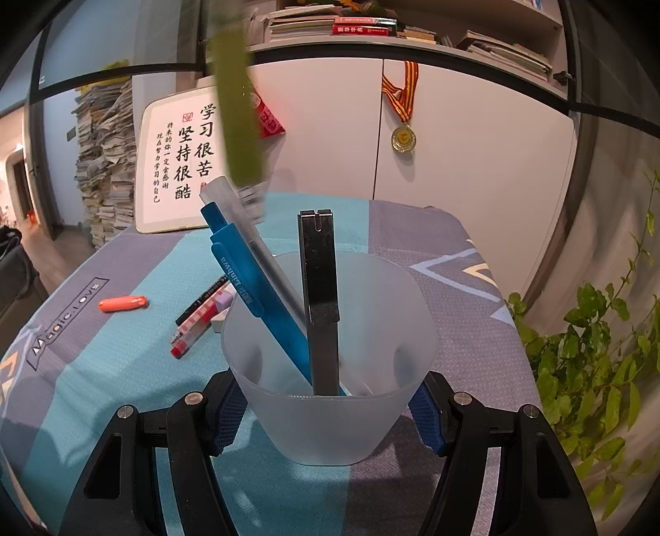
Estimate how far from the lens the blue pen @ (255,297) is. Report lengths in mm. Roughly is fine.

81 millimeters

Between the red checked pen @ (193,334) and the black clip @ (320,289), what's the distance? Report lengths in mm. Roughly is fine.

154 millimeters

Which is at less depth: the frosted cup @ (330,429) or the black pen @ (202,299)?

The frosted cup

Report the depth value at the black clip @ (320,289). Report lengths in mm. Roughly is fine.

81 millimeters

Tell me if the spot at (206,103) is nearer to the camera than 500 millimeters.

Yes

Check if the framed calligraphy board @ (181,165) is closer to camera than the red checked pen @ (193,334).

No

What is the depth value of the orange marker @ (122,303)? Report lengths in mm. Roughly is fine.

197 millimeters

